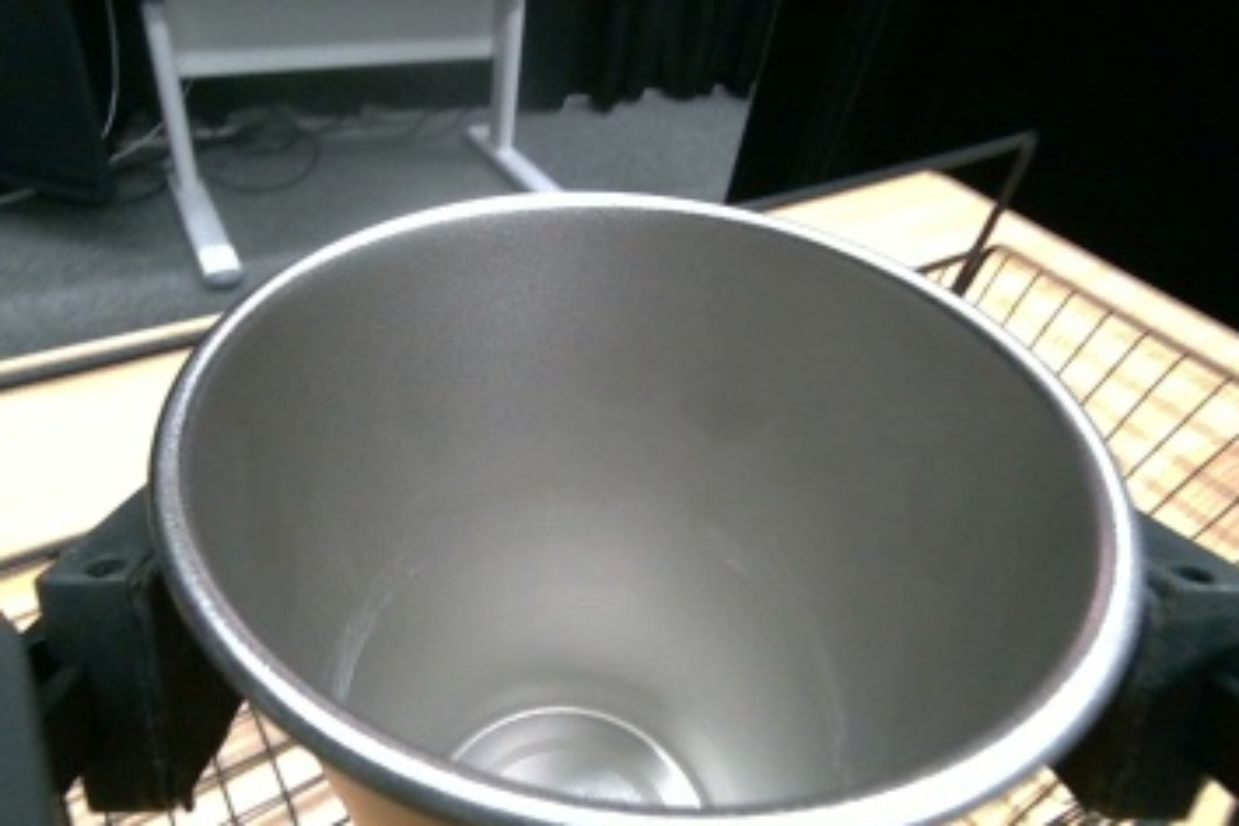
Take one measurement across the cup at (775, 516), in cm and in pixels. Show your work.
Actual span ≈ 7.2 cm
Endpoints: (155, 516), (1132, 516)
Span in the image = 1132 - 155 = 977 px
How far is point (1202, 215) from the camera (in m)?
0.916
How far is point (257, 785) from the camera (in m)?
0.193
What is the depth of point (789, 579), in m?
0.103
